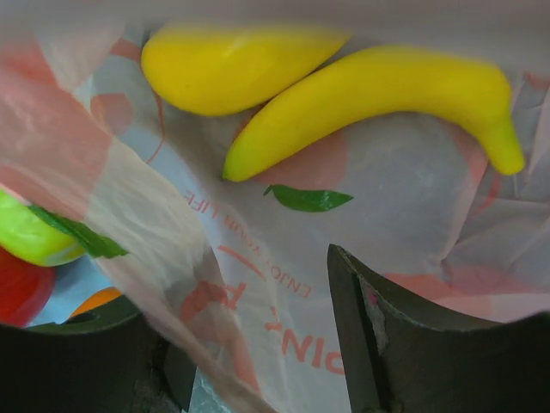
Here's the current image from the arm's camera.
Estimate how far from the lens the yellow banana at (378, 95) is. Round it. Around 17 cm
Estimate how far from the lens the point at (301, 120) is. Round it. Around 18 cm
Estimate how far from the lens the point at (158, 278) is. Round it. Around 9 cm
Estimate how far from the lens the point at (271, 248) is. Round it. Around 22 cm
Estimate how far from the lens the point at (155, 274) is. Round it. Around 9 cm
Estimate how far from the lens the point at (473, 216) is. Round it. Around 20 cm
